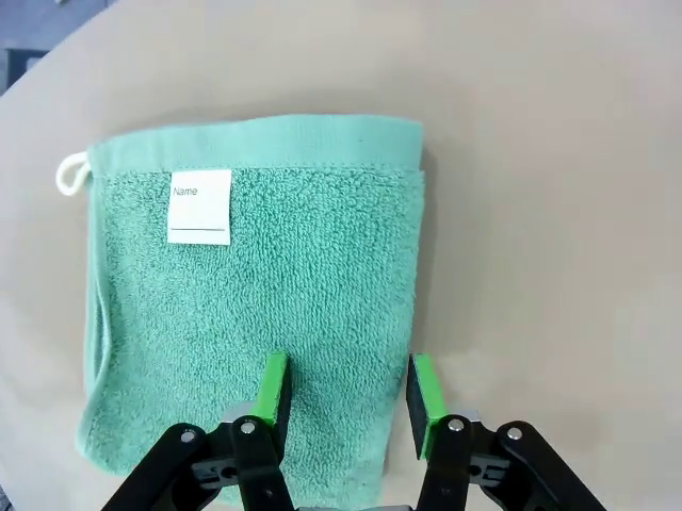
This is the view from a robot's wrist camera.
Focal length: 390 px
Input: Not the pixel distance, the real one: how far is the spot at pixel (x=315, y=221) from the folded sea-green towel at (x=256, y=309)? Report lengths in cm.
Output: 4.2 centimeters
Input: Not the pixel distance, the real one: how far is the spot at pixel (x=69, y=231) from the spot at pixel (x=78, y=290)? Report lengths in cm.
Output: 3.8 centimeters
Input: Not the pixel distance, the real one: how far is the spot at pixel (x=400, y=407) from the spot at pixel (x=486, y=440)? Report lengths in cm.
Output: 8.1 centimeters
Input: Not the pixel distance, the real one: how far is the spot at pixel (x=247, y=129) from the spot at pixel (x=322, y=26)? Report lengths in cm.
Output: 6.2 centimeters
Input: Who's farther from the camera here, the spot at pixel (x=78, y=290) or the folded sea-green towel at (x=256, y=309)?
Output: the spot at pixel (x=78, y=290)
